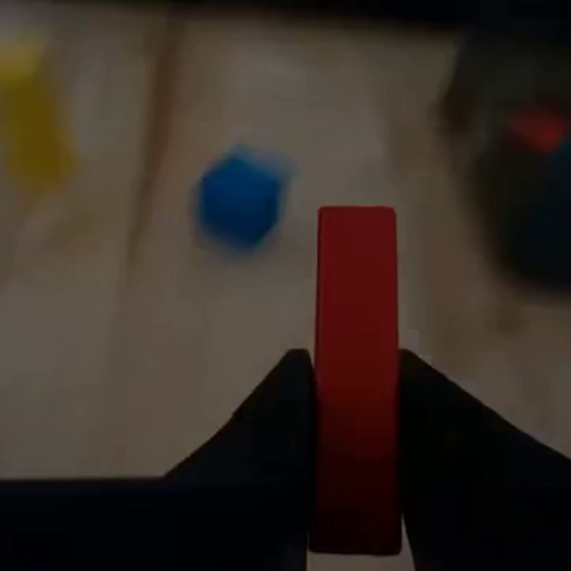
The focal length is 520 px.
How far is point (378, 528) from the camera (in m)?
0.078
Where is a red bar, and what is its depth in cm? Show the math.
Pixel: (356, 316)
Edge pixels: (318, 380), (397, 380)
Span in the image = 397 - 318 = 79 px
Actual span ≈ 1.3 cm
Distance from the camera = focal length × actual span / span in the image = 520 × 1.3 / 79 = 8.6 cm
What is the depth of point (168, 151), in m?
0.276
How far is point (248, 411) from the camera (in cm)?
7.8
